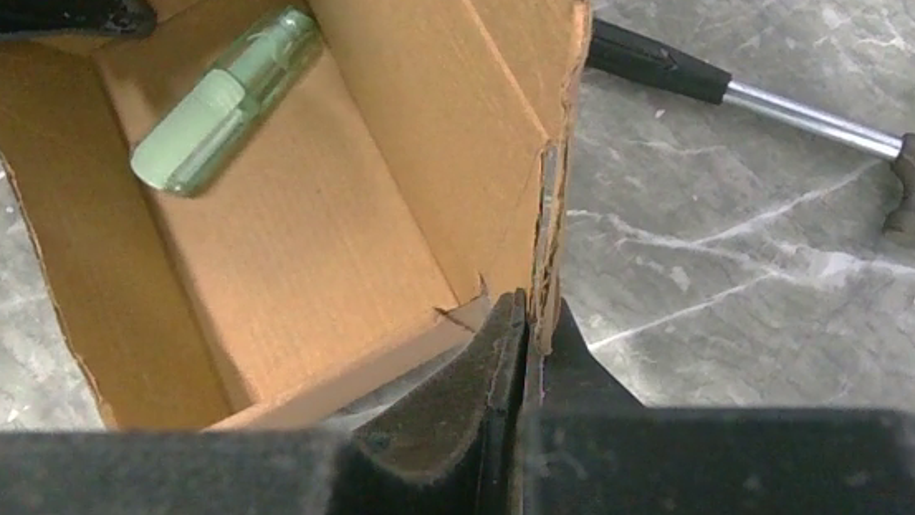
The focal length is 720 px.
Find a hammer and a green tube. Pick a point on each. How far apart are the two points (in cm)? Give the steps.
Hammer: at (631, 57), depth ≈ 26.5 cm
Green tube: at (182, 153), depth ≈ 26.5 cm
Difference across the image ≈ 17.0 cm
Depth difference = 26.5 - 26.5 = 0.0 cm
Distance = √(difference across the image² + depth difference²) = √(17.0² + 0.0²) = 17.0 cm
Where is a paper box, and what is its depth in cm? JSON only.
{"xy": [255, 297], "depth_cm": 26.4}
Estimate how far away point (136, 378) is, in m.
0.225
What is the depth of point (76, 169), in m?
0.248
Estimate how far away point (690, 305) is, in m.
0.257
